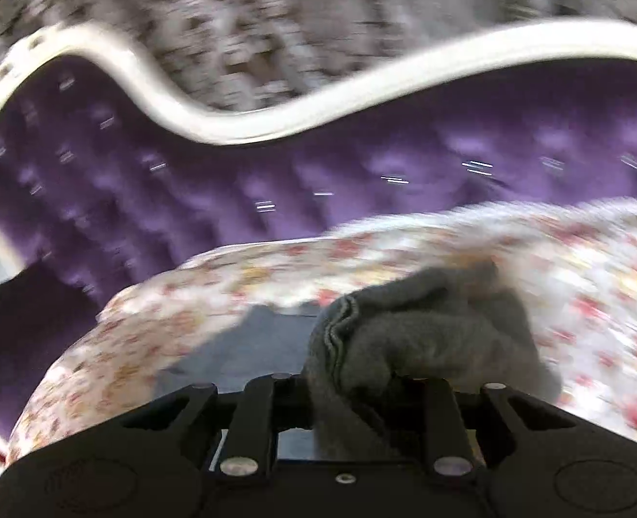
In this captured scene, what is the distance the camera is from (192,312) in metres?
0.43

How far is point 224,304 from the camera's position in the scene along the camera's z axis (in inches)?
16.26

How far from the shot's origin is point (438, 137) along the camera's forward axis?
35.2 cm

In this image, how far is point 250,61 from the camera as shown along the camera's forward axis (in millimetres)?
424

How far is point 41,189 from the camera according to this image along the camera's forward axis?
498 millimetres

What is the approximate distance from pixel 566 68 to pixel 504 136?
105 millimetres

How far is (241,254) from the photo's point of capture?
480 mm

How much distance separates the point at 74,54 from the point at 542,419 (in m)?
0.71

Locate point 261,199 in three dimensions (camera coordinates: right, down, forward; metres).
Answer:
(-0.079, -0.083, 0.495)

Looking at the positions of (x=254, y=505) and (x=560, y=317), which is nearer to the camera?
(x=254, y=505)

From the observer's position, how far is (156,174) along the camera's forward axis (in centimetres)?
51.5

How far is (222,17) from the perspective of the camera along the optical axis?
38.0cm

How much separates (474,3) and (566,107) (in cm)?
14.2

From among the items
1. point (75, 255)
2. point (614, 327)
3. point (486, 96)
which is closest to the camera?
point (614, 327)

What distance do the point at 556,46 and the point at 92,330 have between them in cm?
76.9

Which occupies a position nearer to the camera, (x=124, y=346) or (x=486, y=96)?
(x=486, y=96)

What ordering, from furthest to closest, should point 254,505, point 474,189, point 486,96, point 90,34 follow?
point 90,34, point 474,189, point 486,96, point 254,505

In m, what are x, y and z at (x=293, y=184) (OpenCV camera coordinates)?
(-0.033, -0.097, 0.465)

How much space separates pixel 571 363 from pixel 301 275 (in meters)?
0.28

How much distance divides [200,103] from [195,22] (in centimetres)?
13.2

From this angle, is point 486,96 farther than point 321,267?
No

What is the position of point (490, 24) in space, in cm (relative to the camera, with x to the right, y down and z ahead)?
(17.2, -25.0, 28.9)

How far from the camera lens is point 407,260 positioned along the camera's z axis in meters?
0.35
